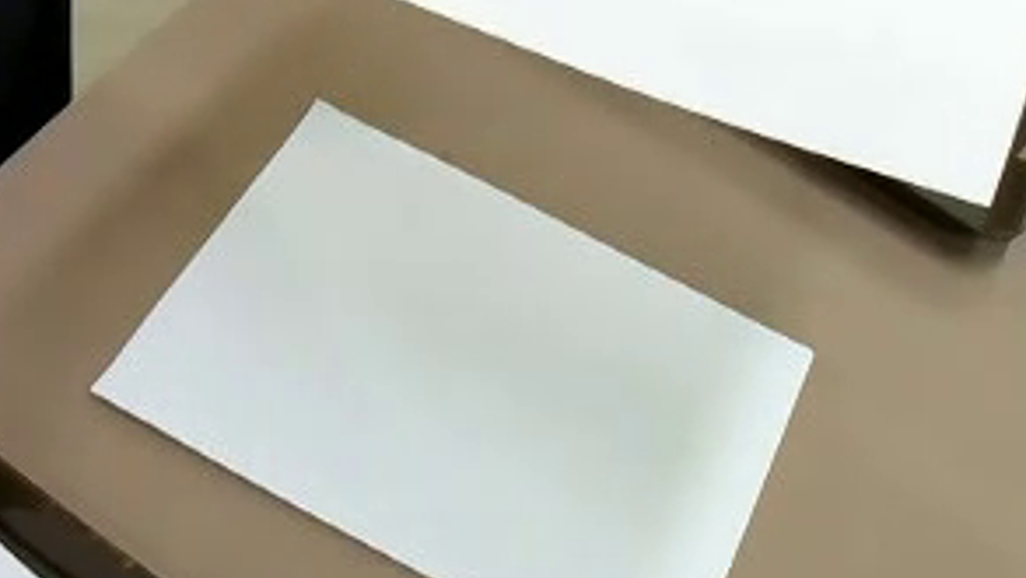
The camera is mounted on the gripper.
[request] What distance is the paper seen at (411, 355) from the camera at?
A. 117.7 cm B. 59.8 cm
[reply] B. 59.8 cm
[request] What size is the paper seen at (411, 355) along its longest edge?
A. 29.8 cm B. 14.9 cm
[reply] A. 29.8 cm
